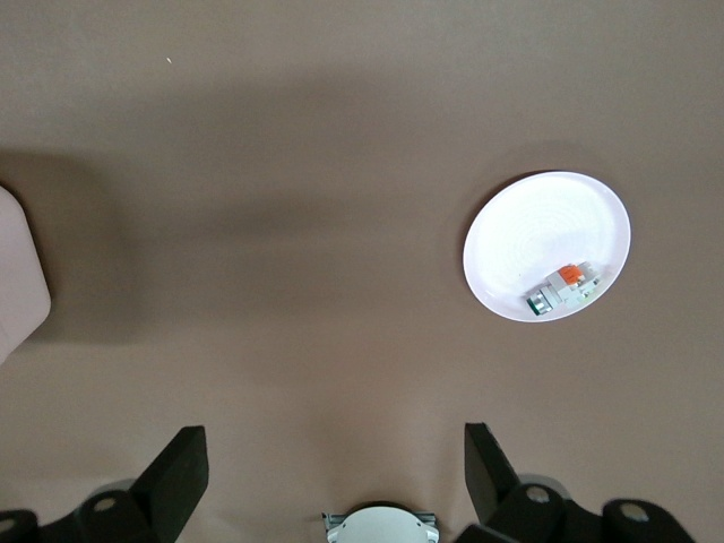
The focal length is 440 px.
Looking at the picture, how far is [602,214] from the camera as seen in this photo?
487 millimetres

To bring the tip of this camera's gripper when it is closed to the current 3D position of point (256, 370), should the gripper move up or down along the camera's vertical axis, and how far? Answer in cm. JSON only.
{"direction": "down", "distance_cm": 7.5}

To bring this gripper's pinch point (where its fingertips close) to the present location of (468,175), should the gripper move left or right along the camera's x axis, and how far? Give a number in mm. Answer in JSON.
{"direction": "right", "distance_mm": 125}

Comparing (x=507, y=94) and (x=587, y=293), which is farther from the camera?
(x=587, y=293)

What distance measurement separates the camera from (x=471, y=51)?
0.424m

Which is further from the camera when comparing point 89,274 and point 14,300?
point 89,274

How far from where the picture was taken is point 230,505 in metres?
0.735

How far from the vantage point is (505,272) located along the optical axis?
1.711 ft

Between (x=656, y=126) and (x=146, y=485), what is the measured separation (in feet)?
1.752

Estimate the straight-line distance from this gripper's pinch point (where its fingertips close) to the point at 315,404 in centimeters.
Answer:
48.6

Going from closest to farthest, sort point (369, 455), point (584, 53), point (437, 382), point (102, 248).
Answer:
point (584, 53), point (102, 248), point (437, 382), point (369, 455)

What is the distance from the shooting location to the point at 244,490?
71.6 cm

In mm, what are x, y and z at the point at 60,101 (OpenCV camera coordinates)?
(-319, -180, 454)

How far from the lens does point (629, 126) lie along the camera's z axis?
17.70 inches

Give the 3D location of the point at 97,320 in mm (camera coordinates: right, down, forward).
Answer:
(-353, 63, 575)

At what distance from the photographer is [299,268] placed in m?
0.533

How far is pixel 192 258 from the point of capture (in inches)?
20.90

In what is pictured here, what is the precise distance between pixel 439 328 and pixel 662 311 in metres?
0.280

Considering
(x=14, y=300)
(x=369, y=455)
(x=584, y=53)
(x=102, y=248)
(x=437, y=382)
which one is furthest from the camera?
(x=369, y=455)

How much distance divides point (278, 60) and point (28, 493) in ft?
2.677

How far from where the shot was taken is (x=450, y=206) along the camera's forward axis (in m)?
0.494

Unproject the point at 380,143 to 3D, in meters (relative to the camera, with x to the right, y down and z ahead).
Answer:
(0.017, -0.138, 0.465)

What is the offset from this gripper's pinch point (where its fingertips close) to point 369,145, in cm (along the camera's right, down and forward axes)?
(1.6, -19.6, 30.3)

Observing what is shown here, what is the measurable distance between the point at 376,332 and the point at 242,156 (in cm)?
26.9

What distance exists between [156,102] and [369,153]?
22.8cm

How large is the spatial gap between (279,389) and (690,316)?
1.797 ft
